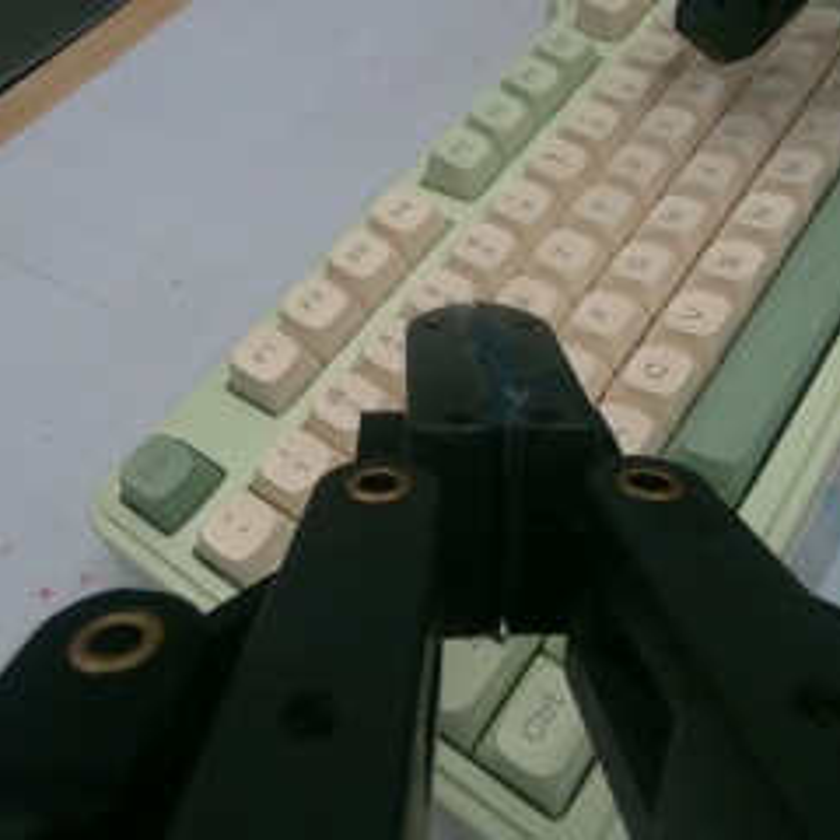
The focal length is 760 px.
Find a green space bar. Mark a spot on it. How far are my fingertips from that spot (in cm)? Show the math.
Where the fingertips would meet: pixel (464, 387), depth ~ 10.8 cm
Green space bar: pixel (743, 411), depth ~ 16.2 cm
Forward = object depth - fingertip depth = 16.2 - 10.8 = 5.4 cm
Right of the fingertips ~ 6.2 cm
Down from the fingertips ~ 0.3 cm
Distance = sqrt(forward**2 + right**2 + down**2) = sqrt(5.4**2 + 6.2**2 + 0.3**2) = 8.2 cm
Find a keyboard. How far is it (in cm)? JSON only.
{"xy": [663, 197], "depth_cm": 20.1}
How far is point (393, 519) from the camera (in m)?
0.07
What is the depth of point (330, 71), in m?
0.34
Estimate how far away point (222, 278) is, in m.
0.27
